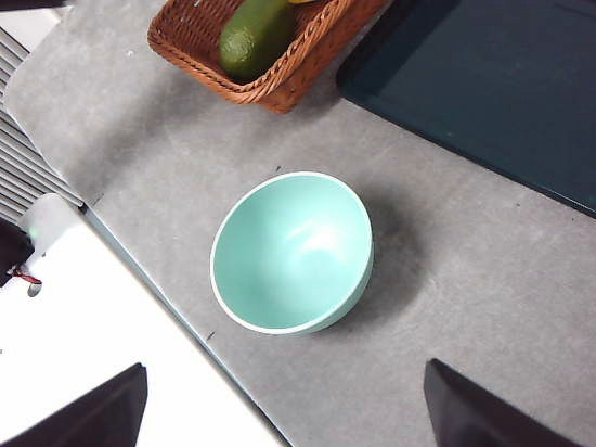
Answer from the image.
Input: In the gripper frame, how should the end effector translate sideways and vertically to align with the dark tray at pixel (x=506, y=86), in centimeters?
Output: Shift 16.5 centimeters to the right and 6.0 centimeters up.
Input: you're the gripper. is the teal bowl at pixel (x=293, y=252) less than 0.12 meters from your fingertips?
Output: No.
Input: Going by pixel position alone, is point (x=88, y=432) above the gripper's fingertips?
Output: No.
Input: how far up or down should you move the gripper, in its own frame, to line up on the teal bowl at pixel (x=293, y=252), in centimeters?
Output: Move 6.4 centimeters down.
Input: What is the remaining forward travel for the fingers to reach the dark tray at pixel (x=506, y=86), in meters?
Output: 0.285 meters more.
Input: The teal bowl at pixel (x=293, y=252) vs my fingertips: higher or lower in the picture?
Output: In the picture, the teal bowl at pixel (x=293, y=252) appears higher than the fingertips.
